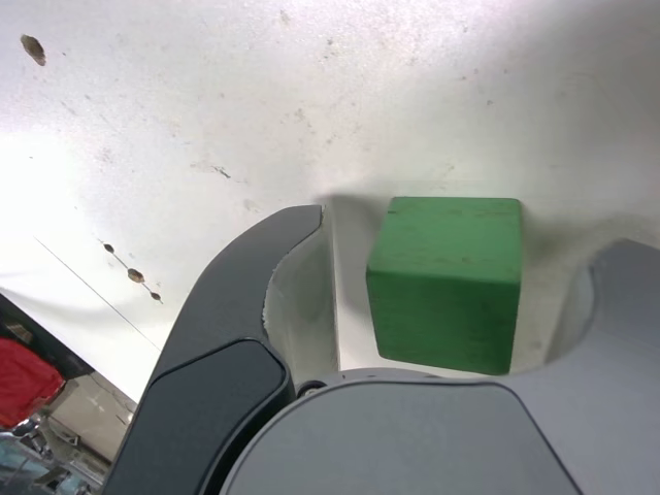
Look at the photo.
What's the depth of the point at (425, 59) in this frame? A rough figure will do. Roughly 11 cm
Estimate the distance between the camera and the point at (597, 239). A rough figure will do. Roughly 12 cm
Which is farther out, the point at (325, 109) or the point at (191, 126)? The point at (191, 126)
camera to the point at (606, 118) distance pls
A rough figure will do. Roughly 10 cm
